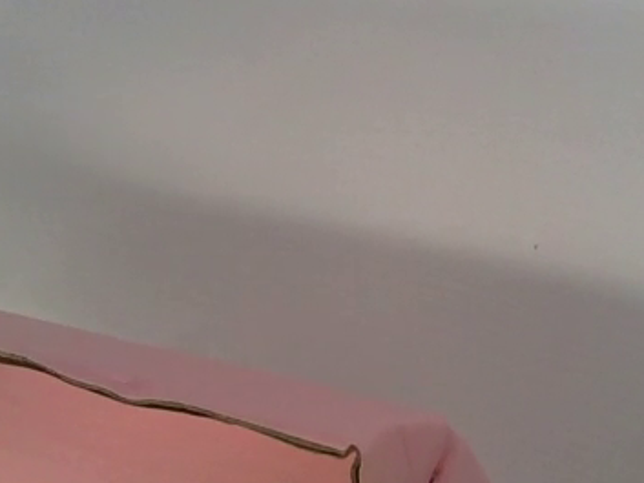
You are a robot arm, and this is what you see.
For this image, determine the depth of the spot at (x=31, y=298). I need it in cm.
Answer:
29.4 centimetres
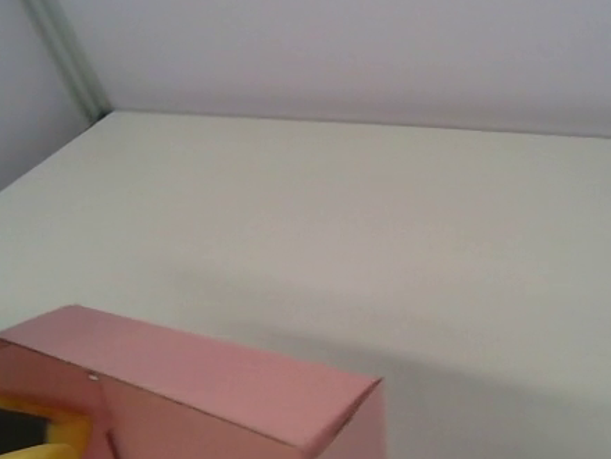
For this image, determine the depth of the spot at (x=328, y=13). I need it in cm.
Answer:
61.7 centimetres
